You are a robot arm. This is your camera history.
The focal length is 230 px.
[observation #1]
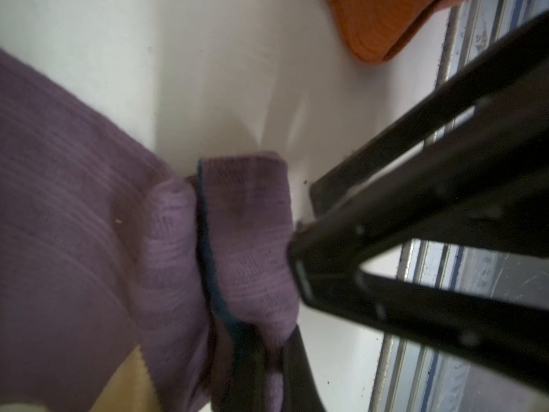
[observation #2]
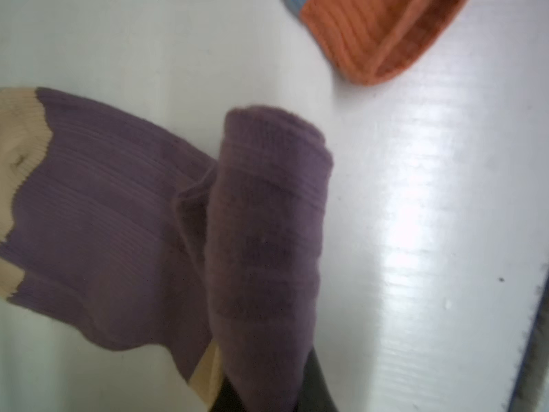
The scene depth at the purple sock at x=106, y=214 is 4.2 inches.
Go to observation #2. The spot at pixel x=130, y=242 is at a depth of 4.1 inches.
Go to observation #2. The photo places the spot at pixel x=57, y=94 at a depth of 4.1 inches.
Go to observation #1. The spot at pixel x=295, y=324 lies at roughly 3.2 inches from the camera.
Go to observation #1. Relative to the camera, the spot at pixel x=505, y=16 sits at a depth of 6.4 inches.
